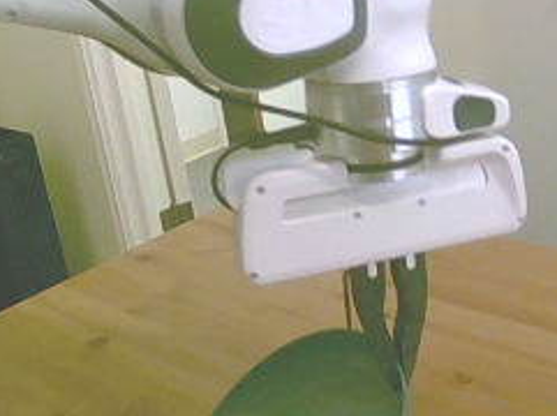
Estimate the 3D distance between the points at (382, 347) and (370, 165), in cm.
13.4
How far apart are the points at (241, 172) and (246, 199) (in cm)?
1.9
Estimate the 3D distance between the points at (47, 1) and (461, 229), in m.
0.303
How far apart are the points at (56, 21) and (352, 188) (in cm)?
21.1
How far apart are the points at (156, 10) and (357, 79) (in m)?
0.126
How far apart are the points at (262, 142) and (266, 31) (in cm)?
10.5
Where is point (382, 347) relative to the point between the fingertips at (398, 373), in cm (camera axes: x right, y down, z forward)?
-1.1, -2.3, -1.9
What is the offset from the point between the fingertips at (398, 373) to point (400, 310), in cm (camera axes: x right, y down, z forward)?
0.2, -4.9, -1.9
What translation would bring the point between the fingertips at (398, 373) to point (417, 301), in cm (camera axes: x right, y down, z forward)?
1.3, -5.4, -1.6
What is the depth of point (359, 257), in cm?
59.4
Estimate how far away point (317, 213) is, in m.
0.579
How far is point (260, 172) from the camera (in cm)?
56.4
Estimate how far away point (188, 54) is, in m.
0.503
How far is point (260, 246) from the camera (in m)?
0.569
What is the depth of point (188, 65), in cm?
51.8
